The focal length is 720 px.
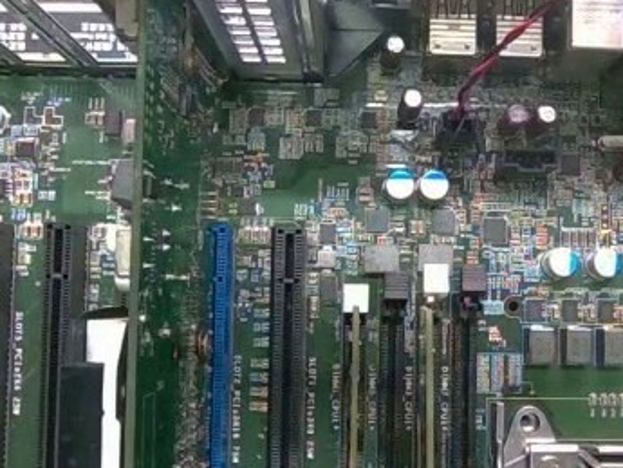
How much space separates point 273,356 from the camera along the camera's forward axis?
0.20 meters

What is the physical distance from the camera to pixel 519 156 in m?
0.20

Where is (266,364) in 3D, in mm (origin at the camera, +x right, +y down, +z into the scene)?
(-12, 36, 201)

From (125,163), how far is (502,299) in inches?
4.31

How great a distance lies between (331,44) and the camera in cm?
20.8

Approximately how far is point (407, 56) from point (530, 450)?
0.12 meters

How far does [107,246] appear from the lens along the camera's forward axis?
20.7cm

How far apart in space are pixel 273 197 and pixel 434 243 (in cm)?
4.7

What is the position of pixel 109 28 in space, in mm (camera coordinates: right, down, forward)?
(-49, -51, 184)

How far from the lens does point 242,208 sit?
206mm

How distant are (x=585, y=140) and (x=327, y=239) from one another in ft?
0.26

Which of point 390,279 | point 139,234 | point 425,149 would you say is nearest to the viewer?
point 139,234

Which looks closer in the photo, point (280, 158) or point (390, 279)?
point (390, 279)

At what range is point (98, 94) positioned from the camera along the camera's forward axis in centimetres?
21.2

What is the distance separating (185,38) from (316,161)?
0.191ft

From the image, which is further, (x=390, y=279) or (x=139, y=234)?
(x=390, y=279)

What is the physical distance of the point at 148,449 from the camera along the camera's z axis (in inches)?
5.47

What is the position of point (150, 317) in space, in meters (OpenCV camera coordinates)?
(-0.030, 0.016, 0.140)

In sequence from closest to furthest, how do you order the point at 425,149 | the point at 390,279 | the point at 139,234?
the point at 139,234 → the point at 390,279 → the point at 425,149

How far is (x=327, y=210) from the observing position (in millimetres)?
204

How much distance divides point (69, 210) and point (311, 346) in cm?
7.8

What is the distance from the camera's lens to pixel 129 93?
0.695 ft
